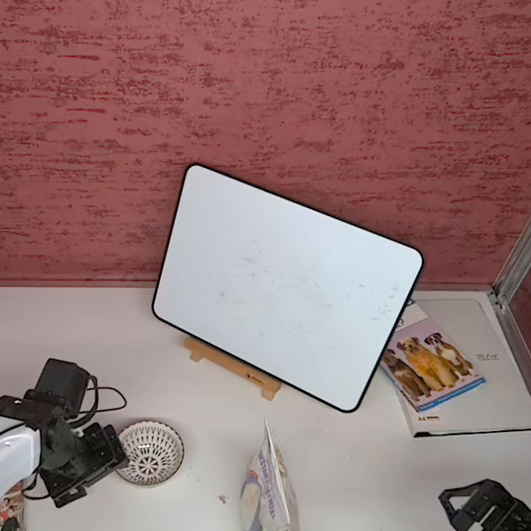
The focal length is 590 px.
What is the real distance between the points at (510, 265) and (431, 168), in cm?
31.2
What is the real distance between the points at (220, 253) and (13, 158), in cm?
40.7
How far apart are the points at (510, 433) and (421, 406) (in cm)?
14.7
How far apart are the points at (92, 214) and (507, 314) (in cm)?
90.0
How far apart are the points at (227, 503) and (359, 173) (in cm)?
62.3
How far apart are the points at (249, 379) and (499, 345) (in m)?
0.52
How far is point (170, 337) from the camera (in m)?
1.12
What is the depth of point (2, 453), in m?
0.57
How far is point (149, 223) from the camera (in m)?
1.16
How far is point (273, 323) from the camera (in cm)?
97.3
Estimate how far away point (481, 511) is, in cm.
62.1
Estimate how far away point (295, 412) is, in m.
1.02
